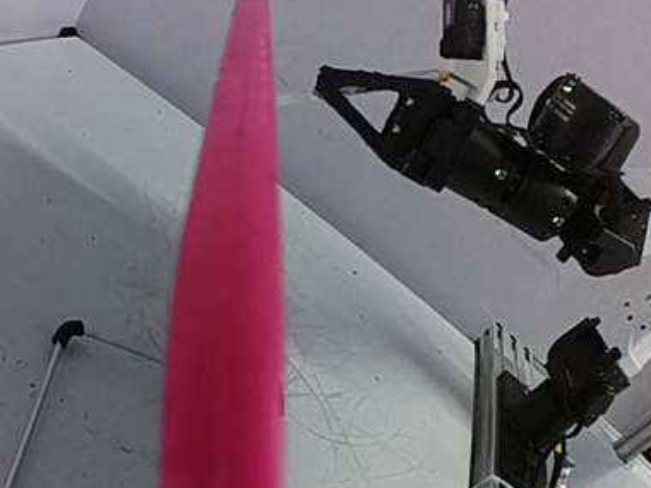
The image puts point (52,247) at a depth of 41.9 centimeters.
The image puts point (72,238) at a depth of 44.1 centimeters.
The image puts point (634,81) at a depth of 64.7 centimeters.
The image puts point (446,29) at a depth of 39.0 centimeters.
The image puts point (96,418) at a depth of 33.2 centimeters.
